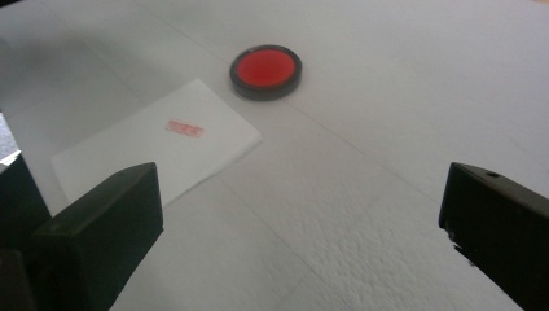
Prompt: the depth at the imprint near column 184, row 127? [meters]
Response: about 0.246 m

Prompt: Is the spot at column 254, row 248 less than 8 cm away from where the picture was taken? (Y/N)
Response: N

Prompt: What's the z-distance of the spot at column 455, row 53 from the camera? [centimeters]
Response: about 27.5 cm

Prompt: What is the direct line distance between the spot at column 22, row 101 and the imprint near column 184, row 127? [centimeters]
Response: about 18.3 cm

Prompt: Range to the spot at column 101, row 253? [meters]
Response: about 0.061 m

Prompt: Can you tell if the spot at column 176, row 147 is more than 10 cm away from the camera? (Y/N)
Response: Y

